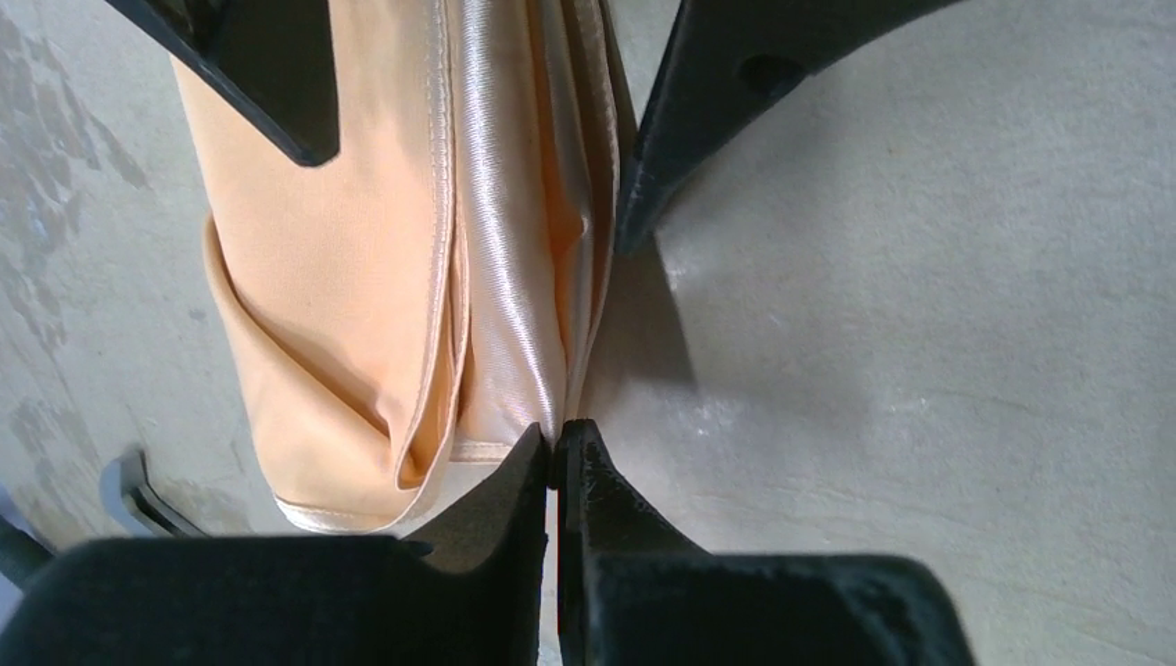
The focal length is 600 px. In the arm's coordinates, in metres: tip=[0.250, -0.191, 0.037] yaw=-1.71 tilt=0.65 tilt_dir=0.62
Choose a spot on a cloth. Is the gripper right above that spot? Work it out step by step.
Cloth: at (405, 260)
Going straight down, the gripper lands at: (612, 397)
Error right in the image: about -0.065 m
Error up in the image: about 0.034 m
Image right, in the arm's axes = (cos(yaw), sin(yaw)) = (cos(-1.71), sin(-1.71)) = (-0.139, -0.990)
Image up, in the arm's axes = (-sin(yaw), cos(yaw)) = (0.990, -0.139)
Move = error right * image right + error up * image up = -0.065 * (-0.139, -0.990) + 0.034 * (0.990, -0.139) = (0.043, 0.060) m
Target = tip + move = (0.250, -0.191) + (0.043, 0.060) = (0.293, -0.131) m
Distance to move = sqrt(0.043^2 + 0.060^2) = 0.074 m
Lined up (within 0.02 m)? 0.074 >= 0.02, so no
